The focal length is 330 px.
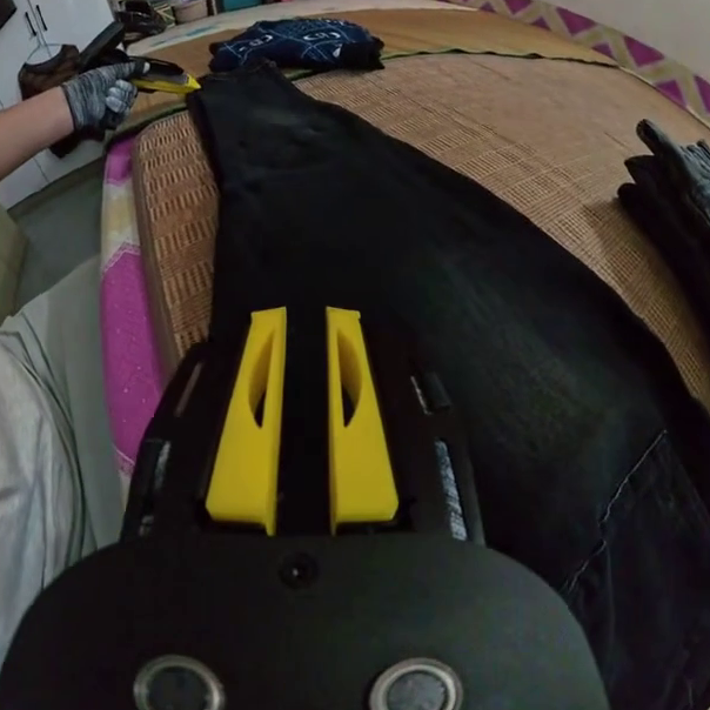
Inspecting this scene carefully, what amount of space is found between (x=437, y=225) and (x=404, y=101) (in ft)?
1.016

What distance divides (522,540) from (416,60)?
83.1cm

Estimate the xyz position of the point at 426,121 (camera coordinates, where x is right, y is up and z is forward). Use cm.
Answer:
(11.0, 31.8, 38.8)

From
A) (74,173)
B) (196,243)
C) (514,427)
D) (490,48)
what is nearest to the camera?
(514,427)

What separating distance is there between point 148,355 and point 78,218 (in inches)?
85.58

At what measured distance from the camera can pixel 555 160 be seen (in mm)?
355

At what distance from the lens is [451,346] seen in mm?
221

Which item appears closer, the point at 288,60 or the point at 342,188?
the point at 342,188

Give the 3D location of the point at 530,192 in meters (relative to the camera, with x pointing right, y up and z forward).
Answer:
(0.201, 0.172, 0.316)

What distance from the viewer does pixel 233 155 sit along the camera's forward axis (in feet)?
1.102

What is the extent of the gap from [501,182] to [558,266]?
0.429 feet

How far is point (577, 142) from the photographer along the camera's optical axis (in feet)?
1.279

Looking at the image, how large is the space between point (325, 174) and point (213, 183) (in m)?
0.132

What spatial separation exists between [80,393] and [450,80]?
0.800m

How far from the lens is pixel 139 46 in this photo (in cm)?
101.2

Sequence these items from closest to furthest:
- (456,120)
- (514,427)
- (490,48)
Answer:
(514,427) → (456,120) → (490,48)

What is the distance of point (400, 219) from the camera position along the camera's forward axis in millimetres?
281

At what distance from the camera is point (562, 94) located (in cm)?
51.0

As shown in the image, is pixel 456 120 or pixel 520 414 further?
pixel 456 120

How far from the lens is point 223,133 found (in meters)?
0.365

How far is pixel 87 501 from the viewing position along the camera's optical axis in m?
0.280

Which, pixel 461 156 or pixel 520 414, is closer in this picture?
pixel 520 414

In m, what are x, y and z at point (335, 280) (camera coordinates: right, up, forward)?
(-0.014, 0.055, 0.243)
